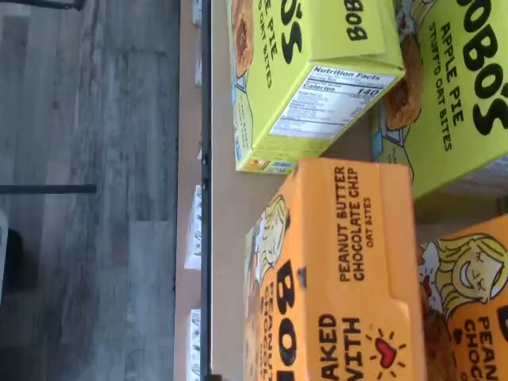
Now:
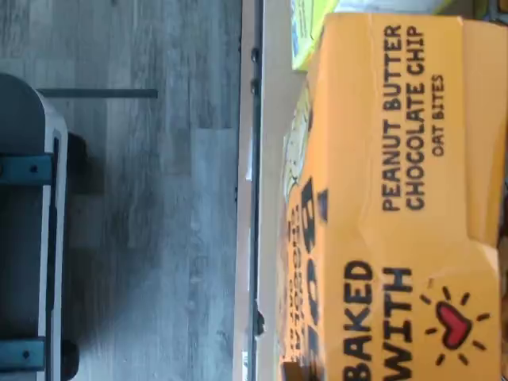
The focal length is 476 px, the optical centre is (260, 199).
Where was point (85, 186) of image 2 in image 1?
[17, 281]
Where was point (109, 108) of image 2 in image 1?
[46, 203]
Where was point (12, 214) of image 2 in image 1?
out of view
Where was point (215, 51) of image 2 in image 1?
[153, 151]
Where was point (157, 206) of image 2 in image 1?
[92, 299]
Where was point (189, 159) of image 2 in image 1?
[126, 251]
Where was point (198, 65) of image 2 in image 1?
[137, 162]
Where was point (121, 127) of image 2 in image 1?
[58, 221]
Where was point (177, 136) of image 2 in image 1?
[115, 229]
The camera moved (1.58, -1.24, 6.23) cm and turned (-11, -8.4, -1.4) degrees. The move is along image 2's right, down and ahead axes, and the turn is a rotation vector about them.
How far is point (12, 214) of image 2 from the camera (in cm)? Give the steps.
In image 1: out of view, so can't triangulate
Depth by eye ≈ 64.6 cm
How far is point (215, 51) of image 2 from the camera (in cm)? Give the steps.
In image 1: (153, 151)
Lens distortion: small
With the camera's turn undone = (153, 151) rotated by (11, 8.4, 1.4) degrees = (224, 56)
Shift in x = 224 - 215 = 9 px, too small to triangulate
Depth by eye ≈ 102.5 cm
